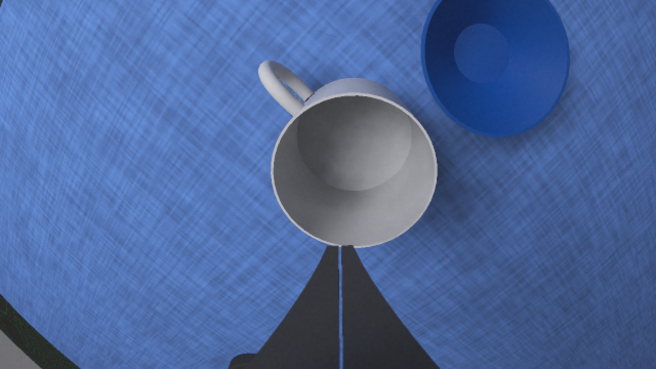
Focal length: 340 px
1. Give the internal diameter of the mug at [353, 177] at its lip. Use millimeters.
94
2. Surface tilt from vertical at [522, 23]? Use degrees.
39
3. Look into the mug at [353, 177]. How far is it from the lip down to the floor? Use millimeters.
84
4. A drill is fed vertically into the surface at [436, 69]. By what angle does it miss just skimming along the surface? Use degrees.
39
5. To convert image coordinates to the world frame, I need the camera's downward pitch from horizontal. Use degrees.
66
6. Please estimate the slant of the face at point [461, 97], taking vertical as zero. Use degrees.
39
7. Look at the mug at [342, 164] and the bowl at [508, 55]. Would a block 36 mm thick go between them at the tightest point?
no
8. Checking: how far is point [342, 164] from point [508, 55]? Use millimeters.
167
